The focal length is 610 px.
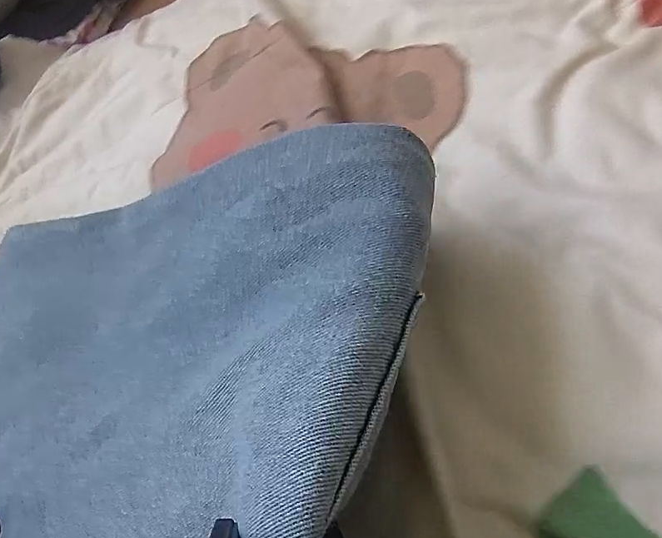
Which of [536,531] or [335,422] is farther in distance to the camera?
[536,531]

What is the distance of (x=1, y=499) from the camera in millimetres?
202

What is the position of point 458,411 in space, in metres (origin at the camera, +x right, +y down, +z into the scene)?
(0.046, 0.050, 0.221)

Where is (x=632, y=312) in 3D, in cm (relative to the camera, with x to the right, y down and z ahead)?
(11.0, 1.1, 21.4)

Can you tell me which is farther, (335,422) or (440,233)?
(440,233)

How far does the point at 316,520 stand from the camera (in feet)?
0.379

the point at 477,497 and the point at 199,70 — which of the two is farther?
the point at 199,70

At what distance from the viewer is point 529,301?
23.3 cm

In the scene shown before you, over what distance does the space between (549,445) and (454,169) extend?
13.1 centimetres

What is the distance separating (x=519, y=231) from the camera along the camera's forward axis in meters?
0.250

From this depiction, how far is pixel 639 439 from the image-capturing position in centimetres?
18.9

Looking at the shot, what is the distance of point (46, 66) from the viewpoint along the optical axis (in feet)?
1.659

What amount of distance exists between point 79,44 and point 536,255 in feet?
1.613

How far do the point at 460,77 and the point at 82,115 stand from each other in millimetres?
288

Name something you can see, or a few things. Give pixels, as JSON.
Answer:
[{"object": "folded jeans", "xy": [186, 340]}]

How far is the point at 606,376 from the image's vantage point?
0.674 ft

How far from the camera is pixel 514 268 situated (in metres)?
0.243

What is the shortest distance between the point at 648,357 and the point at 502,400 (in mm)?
56
